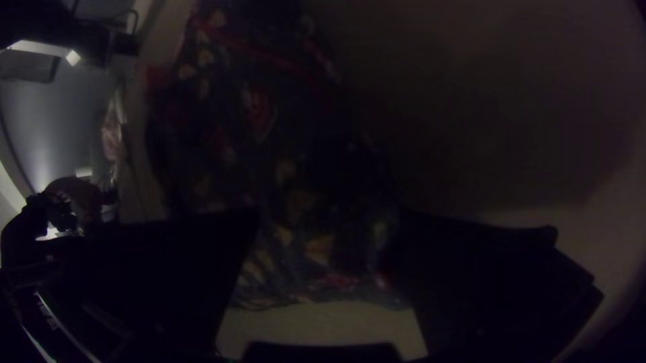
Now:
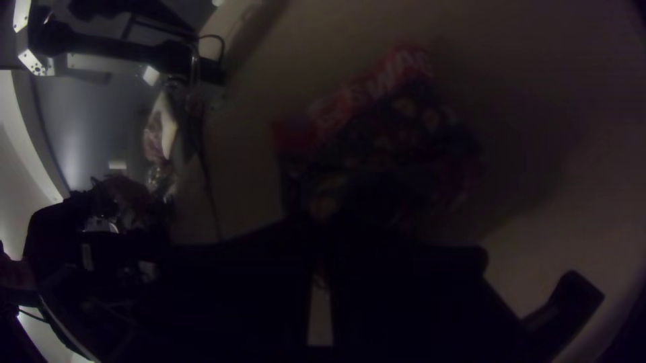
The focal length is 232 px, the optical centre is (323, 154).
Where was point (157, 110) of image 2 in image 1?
[112, 109]
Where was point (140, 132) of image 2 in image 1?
[99, 133]
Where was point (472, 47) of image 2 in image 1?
out of view
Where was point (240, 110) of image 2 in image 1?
[144, 73]
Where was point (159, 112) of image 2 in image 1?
[114, 110]
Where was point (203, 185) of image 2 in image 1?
[127, 158]
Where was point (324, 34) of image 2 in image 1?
out of view
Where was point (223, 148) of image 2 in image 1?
[135, 115]
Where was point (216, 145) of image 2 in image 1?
[131, 114]
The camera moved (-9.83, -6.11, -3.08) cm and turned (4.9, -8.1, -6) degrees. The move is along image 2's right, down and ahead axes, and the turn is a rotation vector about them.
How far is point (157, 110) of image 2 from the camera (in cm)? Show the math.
In image 1: (112, 109)
Lens distortion: too large to triangulate
Depth ~ 174.0 cm
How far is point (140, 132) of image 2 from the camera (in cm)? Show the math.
In image 1: (99, 133)
Lens distortion: too large to triangulate
Depth ~ 187.9 cm
